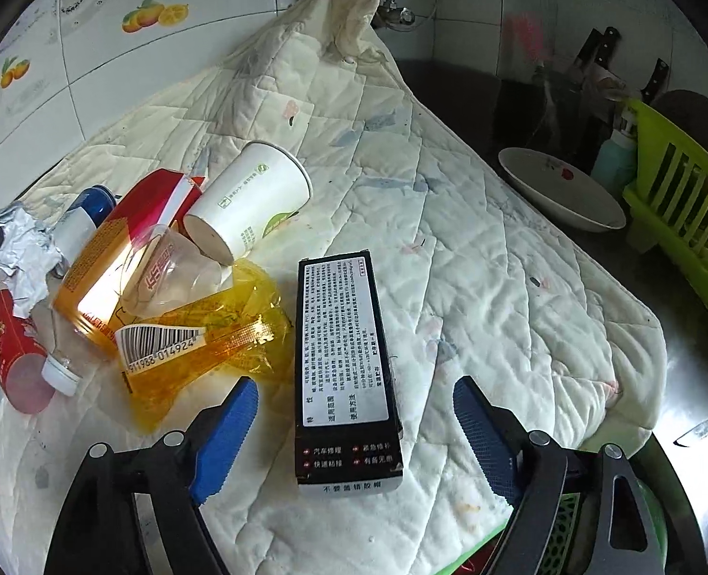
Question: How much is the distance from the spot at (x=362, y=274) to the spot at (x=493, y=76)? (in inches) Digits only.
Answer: 18.9

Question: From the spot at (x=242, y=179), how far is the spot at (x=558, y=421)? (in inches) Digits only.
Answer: 10.0

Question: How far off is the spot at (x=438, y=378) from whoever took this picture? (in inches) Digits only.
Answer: 5.7

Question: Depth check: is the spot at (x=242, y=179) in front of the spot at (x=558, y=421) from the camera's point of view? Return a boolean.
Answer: false

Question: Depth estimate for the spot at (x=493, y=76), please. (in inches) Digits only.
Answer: 14.5

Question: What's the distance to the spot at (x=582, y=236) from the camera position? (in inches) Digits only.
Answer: 9.5

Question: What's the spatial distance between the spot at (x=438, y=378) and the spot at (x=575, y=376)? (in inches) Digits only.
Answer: 3.6

